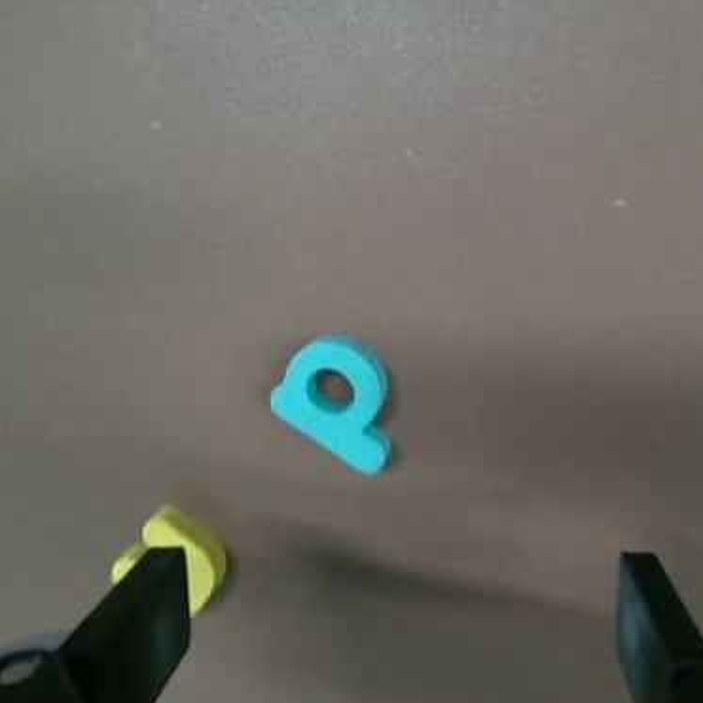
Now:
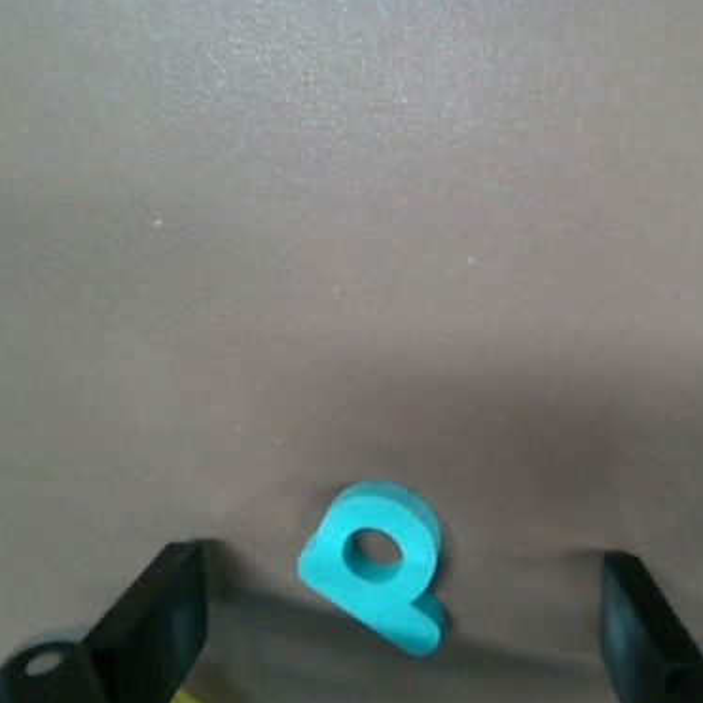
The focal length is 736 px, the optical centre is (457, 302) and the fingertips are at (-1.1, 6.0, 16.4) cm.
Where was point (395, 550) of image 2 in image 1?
[350, 391]
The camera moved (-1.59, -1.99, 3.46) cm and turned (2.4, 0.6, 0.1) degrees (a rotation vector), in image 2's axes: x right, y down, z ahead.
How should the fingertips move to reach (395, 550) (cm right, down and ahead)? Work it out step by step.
Same point in image 1: (350, 391)
Lens distortion: small
With the camera's turn undone = (350, 391) rotated by (-2.4, -0.6, -0.1) degrees = (342, 423)
Shift in y = 423 - 550 = -127 px
Pixels from centre = 423 - 302 = 121 px
Depth = (focal length * move down - pixels from centre * move ahead) / shift = (736 * (-1.99) - 121 * 3.46) / (-127) = (-1464.64 - 418.66) / (-127) = -1883.3 / (-127) = 14.8 cm
Right of the camera = (x - centre x) * depth / focal length = (395 - 457) * 14.8 / 736 = -1.2 cm
Down from the camera = (y - centre y) * depth / focal length = (550 - 302) * 14.8 / 736 = 5.0 cm
From the fingertips = (right, down, depth) - fingertips = (-1.2, 5.0, 14.8) - (-1.1, 6.0, 16.4) = (-0.1, -1.0, -1.6) cm
Between the fingers? maybe
